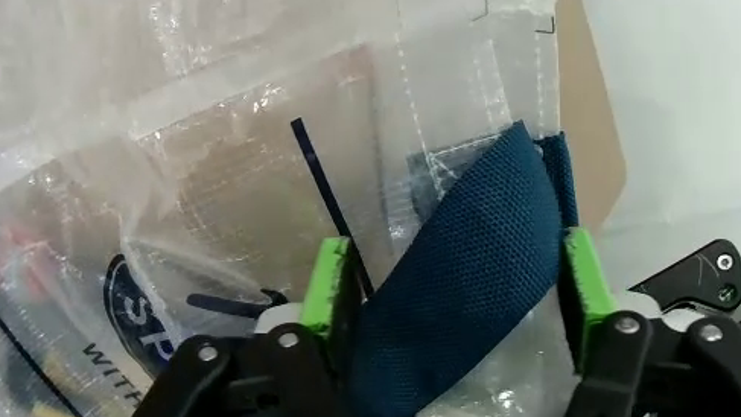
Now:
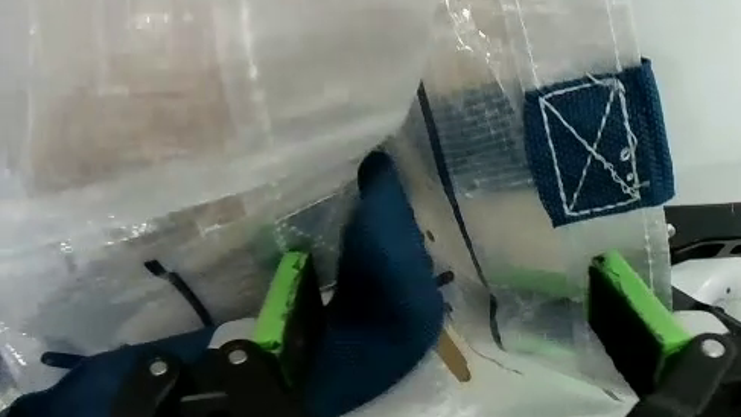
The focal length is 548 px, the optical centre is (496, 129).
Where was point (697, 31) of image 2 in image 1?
[687, 81]
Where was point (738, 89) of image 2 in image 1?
[729, 137]
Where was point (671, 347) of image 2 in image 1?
on the gripper
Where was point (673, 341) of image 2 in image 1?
on the gripper
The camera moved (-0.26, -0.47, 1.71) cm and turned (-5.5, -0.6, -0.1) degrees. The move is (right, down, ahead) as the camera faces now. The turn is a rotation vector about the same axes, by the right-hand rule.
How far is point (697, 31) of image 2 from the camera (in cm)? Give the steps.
Same point in image 1: (687, 81)
Lens distortion: too large to triangulate
Depth by eye ≈ 137.5 cm
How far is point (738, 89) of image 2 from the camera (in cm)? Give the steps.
Same point in image 1: (729, 137)
Lens distortion: too large to triangulate
Depth by eye ≈ 137.8 cm
